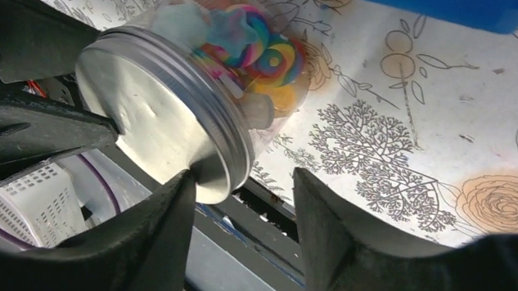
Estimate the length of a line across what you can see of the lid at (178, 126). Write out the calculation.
Actual span ≈ 7.5 cm
Endpoints: (94, 43), (238, 186)
Span in the image = √((238 − 94)² + (186 − 43)²) = 203 px
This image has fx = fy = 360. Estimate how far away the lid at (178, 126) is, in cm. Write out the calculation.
Depth = focal length × actual span ÷ span in the image = 360 × 7.5 ÷ 203 = 13.3 cm
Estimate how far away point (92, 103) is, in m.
0.16
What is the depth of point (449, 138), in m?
0.14
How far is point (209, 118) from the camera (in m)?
0.12
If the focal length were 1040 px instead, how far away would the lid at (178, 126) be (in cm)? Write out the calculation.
Depth = focal length × actual span ÷ span in the image = 1040 × 7.5 ÷ 203 = 38.4 cm
